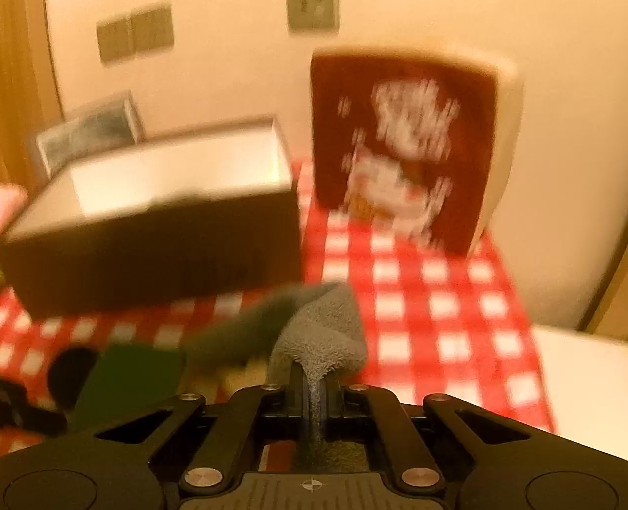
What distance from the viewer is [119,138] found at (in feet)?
1.998

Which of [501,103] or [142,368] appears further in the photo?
[501,103]

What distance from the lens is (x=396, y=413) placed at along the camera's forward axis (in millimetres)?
79

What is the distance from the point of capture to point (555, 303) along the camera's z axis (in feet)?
2.593

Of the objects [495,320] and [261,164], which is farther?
[261,164]

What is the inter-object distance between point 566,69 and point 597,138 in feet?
0.521

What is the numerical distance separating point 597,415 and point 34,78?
1322 millimetres

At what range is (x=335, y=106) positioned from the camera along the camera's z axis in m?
0.416

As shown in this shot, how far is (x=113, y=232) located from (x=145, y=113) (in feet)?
1.483

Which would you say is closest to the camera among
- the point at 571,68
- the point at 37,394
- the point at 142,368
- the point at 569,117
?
the point at 142,368

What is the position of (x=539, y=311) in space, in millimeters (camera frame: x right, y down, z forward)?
(578, 136, 812)

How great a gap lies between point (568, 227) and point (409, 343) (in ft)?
2.019

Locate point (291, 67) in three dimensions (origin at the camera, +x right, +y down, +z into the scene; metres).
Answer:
(-0.039, -0.327, 0.583)

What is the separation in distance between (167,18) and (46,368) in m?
0.602

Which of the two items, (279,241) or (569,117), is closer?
(279,241)

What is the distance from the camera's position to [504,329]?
1.020ft

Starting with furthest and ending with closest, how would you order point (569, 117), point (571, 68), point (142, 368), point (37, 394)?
point (569, 117) → point (571, 68) → point (37, 394) → point (142, 368)

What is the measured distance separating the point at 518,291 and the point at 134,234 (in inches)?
31.88

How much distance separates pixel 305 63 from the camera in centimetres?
57.7

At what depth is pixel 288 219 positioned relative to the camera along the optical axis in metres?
0.342

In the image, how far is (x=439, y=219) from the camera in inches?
15.75

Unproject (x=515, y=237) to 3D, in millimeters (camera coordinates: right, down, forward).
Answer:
(431, -44, 710)

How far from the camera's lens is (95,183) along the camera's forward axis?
1.686 ft
